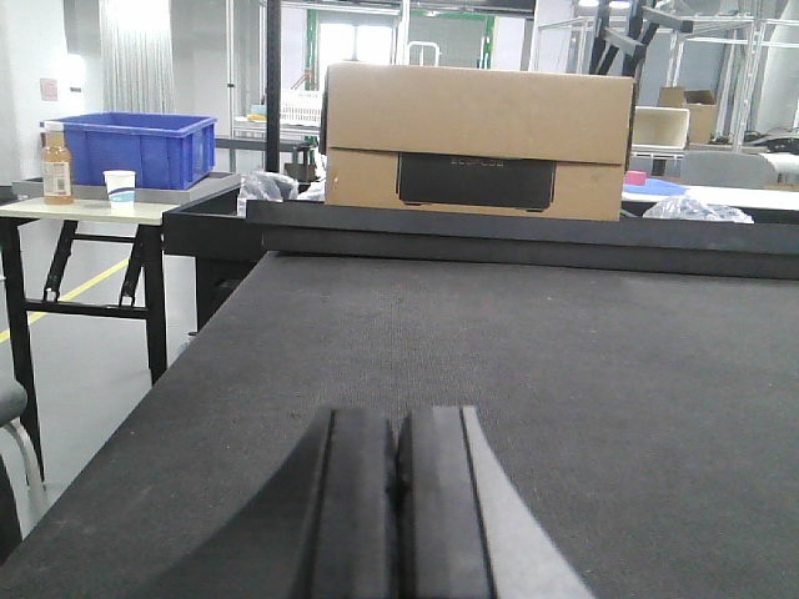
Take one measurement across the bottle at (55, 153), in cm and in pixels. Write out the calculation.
Actual size: about 20.3 cm
Edges: (54, 121), (58, 203)
Apparent size = sqrt((58 - 54)^2 + (203 - 121)^2) = 82 px
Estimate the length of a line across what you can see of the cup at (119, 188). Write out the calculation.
Actual size: about 7.5 cm
Edges: (119, 170), (119, 204)
Apparent size = 204 - 170 = 34 px
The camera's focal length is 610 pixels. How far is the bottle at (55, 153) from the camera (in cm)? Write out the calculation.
Distance = focal length * actual size / apparent size = 610 * 20.3 / 82 = 151.0 cm
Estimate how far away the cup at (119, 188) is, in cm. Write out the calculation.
Distance = focal length * actual size / apparent size = 610 * 7.5 / 34 = 134.6 cm
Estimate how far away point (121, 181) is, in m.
1.384
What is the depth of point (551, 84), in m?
0.931
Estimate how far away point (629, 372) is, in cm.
57.7
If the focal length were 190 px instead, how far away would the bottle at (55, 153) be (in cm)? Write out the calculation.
Distance = focal length * actual size / apparent size = 190 * 20.3 / 82 = 47.0 cm
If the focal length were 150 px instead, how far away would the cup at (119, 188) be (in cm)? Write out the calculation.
Distance = focal length * actual size / apparent size = 150 * 7.5 / 34 = 33.1 cm
